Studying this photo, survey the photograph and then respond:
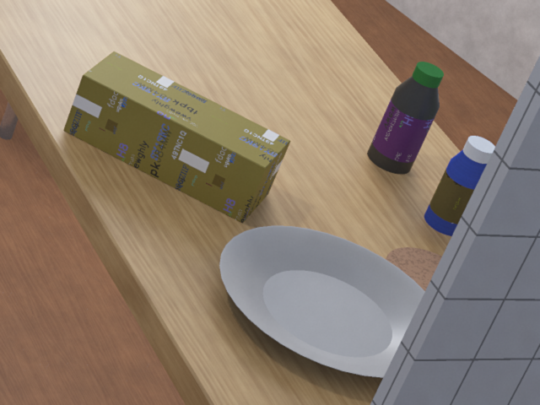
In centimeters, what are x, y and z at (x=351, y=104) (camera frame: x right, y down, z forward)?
(8.9, -10.8, 206.6)

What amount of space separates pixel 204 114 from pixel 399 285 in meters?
0.246

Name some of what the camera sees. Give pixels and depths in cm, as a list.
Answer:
- box (176, 136): 175.7 cm

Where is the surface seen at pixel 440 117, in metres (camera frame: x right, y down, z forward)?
(0.391, -0.195, 4.336)

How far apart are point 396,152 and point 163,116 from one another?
30.5 cm

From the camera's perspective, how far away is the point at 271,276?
5.581 feet

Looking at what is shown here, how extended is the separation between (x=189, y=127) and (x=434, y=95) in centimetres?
30.5

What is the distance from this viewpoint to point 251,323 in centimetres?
163.3

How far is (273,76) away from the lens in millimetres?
2056

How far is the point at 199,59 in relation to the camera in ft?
6.647

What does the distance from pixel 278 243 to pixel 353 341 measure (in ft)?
0.428

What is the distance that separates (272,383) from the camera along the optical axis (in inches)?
61.77

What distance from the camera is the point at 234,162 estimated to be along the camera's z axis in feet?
5.731

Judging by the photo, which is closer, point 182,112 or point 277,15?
point 182,112

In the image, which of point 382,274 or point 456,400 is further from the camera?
point 382,274

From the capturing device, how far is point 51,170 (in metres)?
1.777

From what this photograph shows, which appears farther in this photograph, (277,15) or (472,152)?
(277,15)

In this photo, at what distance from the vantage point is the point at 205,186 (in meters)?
1.767
